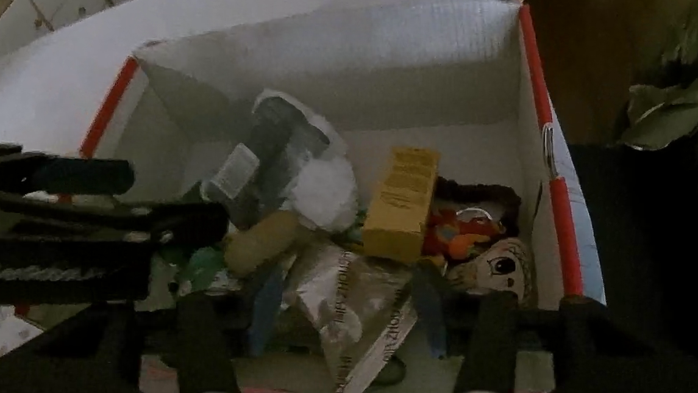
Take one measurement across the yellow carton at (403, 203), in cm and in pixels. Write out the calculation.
Physical span ≈ 2.9 cm
Edges: (373, 197), (429, 208)
Apparent span = √((429 - 373)² + (208 - 197)²) = 57 px
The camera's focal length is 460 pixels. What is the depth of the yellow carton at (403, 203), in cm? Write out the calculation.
Distance = focal length · physical span / apparent span = 460 · 2.9 / 57 = 23.4 cm
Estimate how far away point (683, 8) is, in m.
1.313
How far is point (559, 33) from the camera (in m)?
1.385
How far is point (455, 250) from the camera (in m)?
0.242
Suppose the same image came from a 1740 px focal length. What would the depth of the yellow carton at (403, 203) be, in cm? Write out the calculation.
Distance = focal length · physical span / apparent span = 1740 · 2.9 / 57 = 88.5 cm
